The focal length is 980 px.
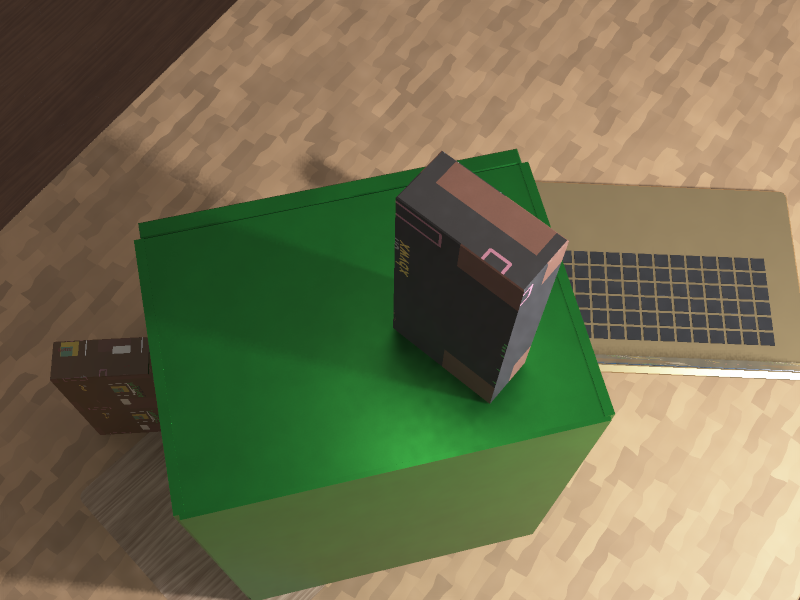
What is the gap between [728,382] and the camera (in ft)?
3.63

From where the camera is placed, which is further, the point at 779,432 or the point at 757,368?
the point at 779,432

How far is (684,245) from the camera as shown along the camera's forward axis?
1.16 meters

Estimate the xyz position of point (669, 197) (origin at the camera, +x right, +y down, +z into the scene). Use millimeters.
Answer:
(329, -125, 1191)

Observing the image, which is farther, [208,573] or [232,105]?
[232,105]

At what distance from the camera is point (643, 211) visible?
1182 millimetres

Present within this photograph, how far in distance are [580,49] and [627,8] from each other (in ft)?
0.33

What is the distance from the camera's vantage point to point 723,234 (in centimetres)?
117.1

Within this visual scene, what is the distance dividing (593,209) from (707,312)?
182 mm

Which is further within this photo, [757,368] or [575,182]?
[575,182]

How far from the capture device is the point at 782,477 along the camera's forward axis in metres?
1.06

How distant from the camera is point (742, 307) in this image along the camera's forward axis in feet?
3.71

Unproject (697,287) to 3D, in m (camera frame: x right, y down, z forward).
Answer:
(0.347, -0.015, 1.140)

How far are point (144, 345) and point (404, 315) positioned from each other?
36.0cm

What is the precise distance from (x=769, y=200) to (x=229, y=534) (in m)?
0.81

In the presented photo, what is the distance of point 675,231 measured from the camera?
1172 mm

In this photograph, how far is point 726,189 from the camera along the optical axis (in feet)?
3.93
